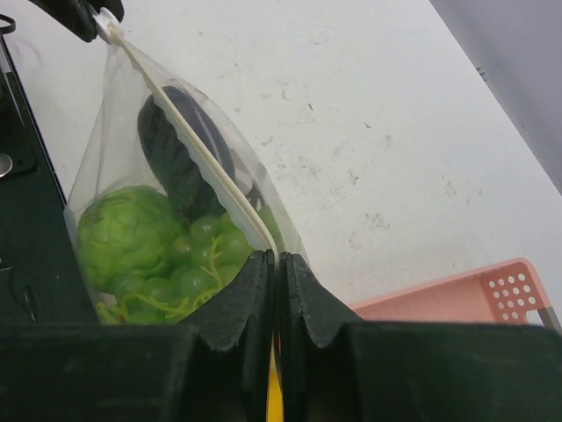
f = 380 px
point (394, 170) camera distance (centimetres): 56
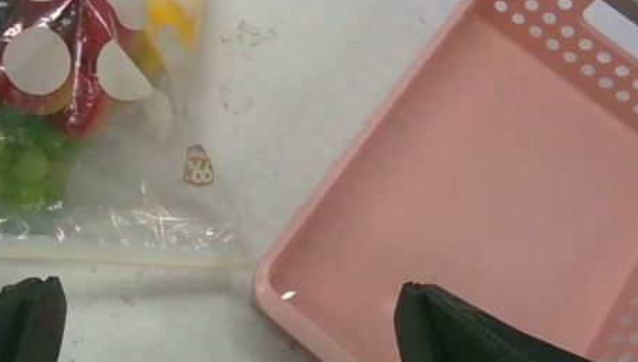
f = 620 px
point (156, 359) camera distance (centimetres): 34
